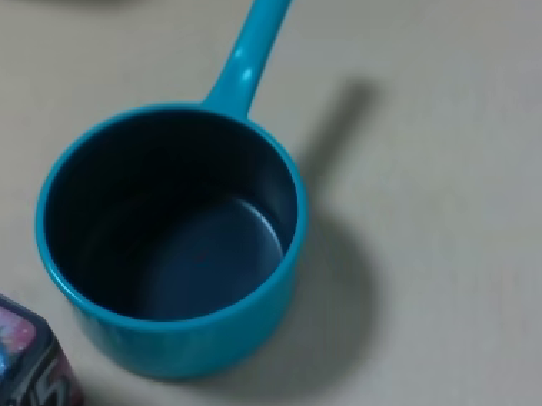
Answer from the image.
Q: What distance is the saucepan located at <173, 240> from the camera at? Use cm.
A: The depth is 43.1 cm.
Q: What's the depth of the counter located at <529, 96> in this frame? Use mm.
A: I'd estimate 485 mm.
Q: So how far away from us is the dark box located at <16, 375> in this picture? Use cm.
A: Estimated at 31.3 cm.
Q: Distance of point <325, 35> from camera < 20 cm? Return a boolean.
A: False
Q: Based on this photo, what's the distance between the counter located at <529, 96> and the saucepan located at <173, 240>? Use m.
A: Just about 0.216 m.
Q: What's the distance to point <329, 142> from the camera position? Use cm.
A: Its depth is about 46.6 cm.
